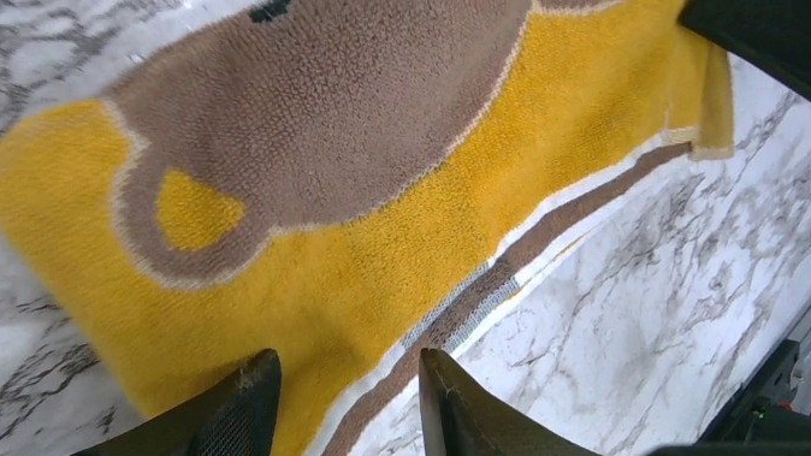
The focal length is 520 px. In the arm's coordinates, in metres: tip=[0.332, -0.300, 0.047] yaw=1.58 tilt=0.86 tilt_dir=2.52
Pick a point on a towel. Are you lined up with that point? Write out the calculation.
Towel: pixel (329, 179)
Spot straight below the gripper: (315, 343)
Offset right in the image ~ 0.002 m
Offset up in the image ~ 0.051 m
Image right, in the arm's axes = (cos(yaw), sin(yaw)) = (cos(1.58), sin(1.58)) = (-0.009, 1.000)
Image up, in the arm's axes = (-sin(yaw), cos(yaw)) = (-1.000, -0.009)
Move = offset right * image right + offset up * image up = 0.002 * (-0.009, 1.000) + 0.051 * (-1.000, -0.009) = (-0.051, 0.002) m
Goal = tip + move = (0.332, -0.300) + (-0.051, 0.002) = (0.281, -0.298) m
Length of the move = sqrt((-0.051)**2 + 0.002**2) = 0.051 m
Lined up (within 0.02 m)? 0.051 >= 0.02, so no
